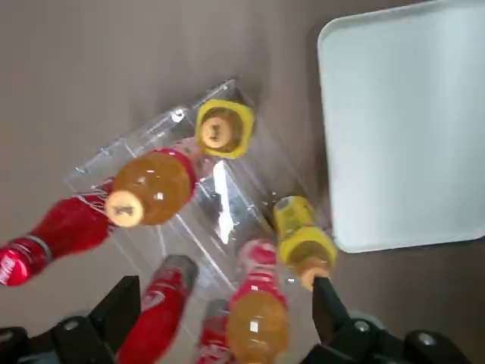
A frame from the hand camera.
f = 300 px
from the fingertips, is the white tray at (403, 68) under 9 inches away
(yes/no)
no

